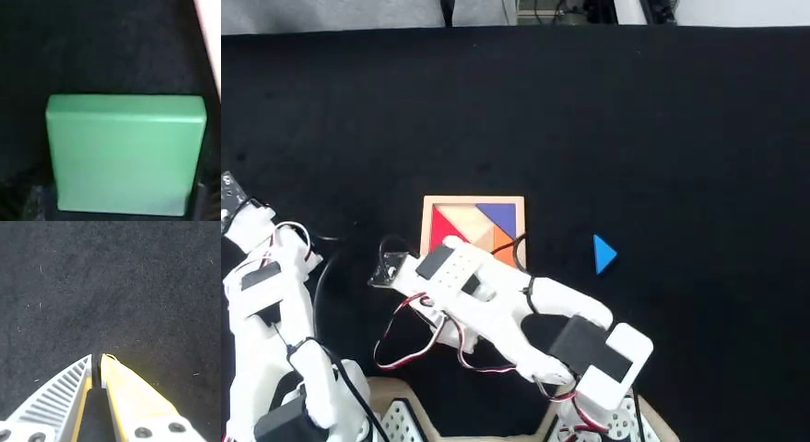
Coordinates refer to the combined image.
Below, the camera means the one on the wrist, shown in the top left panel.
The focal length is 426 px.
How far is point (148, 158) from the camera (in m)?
0.105
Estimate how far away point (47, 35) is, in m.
0.092
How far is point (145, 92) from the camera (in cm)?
10.0
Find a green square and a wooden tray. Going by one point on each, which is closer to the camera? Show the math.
Green square: at (124, 154), depth: about 10.5 cm
Wooden tray: at (211, 41), depth: about 8.1 cm
Depths: 8.1 < 10.5
Closer to the camera: wooden tray
